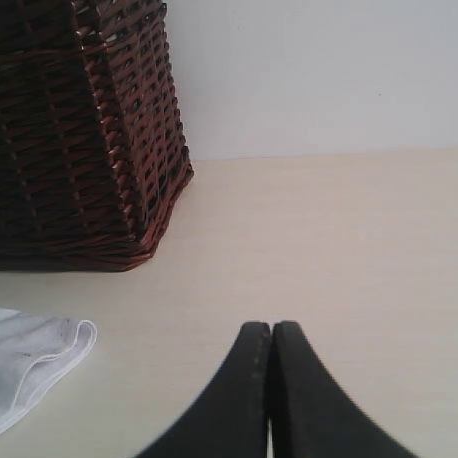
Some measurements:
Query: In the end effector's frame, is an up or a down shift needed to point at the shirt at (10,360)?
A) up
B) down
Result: B
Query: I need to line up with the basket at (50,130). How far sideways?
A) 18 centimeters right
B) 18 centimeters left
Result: B
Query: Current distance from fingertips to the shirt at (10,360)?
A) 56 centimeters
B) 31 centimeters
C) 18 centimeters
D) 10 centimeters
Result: B
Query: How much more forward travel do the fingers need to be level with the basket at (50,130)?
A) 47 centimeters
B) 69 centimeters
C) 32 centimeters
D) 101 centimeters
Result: C
